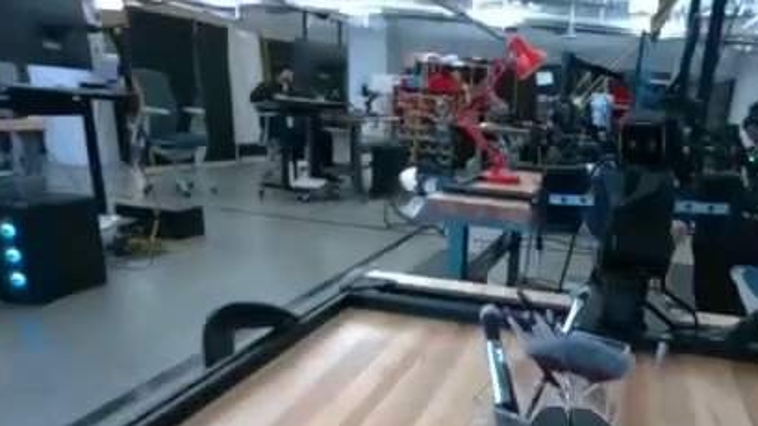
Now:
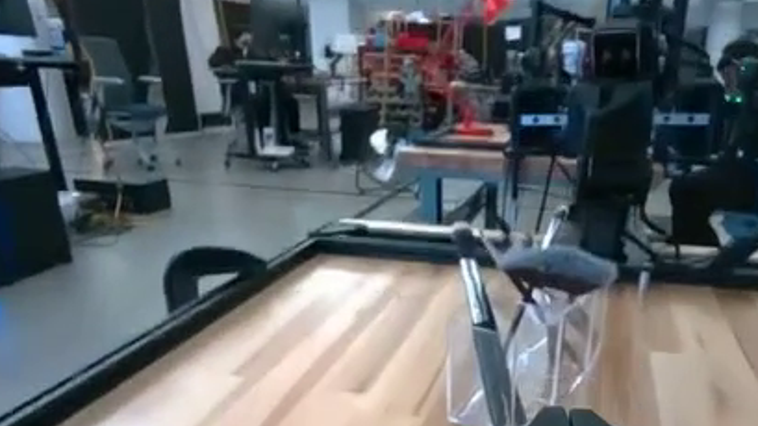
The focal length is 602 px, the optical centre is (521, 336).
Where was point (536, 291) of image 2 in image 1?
[556, 373]
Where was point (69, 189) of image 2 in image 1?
[109, 213]
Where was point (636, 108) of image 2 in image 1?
[659, 197]
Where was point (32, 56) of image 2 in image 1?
[87, 88]
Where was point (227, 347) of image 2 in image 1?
[259, 404]
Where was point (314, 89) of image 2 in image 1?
[348, 125]
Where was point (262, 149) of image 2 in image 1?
[295, 180]
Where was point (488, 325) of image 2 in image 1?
[510, 406]
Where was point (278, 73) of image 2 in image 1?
[316, 109]
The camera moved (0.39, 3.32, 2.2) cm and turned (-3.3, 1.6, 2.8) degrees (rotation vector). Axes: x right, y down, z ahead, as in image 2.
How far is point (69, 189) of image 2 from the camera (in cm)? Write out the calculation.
Same point in image 1: (109, 213)
Lens distortion: small
Corrected for the turn = (109, 213) rotated by (3.3, -1.6, -2.8) degrees = (72, 195)
Parallax in y = 195 - 189 = 6 px, too small to triangulate
Estimated depth ≈ 374.8 cm
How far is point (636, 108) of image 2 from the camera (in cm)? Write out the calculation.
Same point in image 1: (659, 197)
Lens distortion: small
Corrected for the turn = (659, 197) rotated by (3.3, -1.6, -2.8) degrees = (636, 155)
Parallax in y = 155 - 108 = 47 px
Pixels from centre = 155 - 336 = -181 px
Depth = (focal length · move down - pixels from centre · move ahead) / parallax = (602 · 3.32 - (-181) · 2.2) / 47 = (1998.64 - (-398.2)) / 47 = 2396.84 / 47 = 51.0 cm
